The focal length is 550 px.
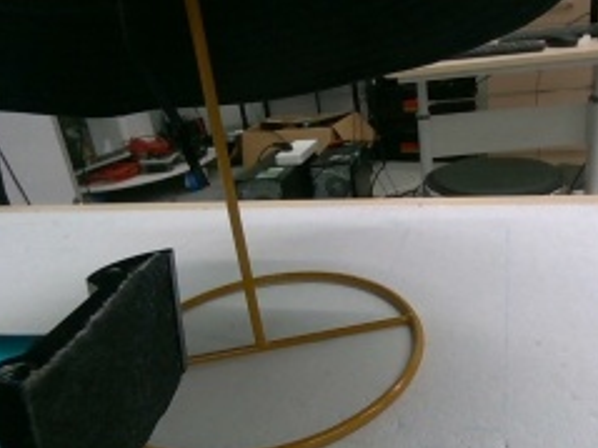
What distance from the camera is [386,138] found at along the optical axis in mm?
2964

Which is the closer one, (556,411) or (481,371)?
(556,411)

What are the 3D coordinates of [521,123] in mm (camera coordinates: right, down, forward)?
(771, -347, 1822)

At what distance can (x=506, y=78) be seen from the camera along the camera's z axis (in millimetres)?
2404

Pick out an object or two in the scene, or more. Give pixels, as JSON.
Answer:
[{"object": "gold wire stand", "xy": [266, 329]}]

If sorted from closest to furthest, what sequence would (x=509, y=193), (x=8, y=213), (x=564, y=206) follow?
(x=564, y=206) → (x=8, y=213) → (x=509, y=193)

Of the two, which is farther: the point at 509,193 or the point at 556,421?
the point at 509,193

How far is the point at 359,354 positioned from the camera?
26.5 cm

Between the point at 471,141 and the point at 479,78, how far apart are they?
765mm

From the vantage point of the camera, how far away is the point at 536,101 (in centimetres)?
237.7

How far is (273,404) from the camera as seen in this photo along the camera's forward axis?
9.47 inches

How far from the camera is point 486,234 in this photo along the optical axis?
37.4 cm

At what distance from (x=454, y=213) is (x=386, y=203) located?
0.07 m

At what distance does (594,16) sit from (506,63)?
65.3 cm

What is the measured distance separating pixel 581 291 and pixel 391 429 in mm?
146

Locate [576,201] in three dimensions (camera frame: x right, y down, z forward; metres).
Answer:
(0.217, -0.018, 0.404)

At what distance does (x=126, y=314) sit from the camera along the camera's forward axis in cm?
7.7

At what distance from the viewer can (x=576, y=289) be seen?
28.5 cm
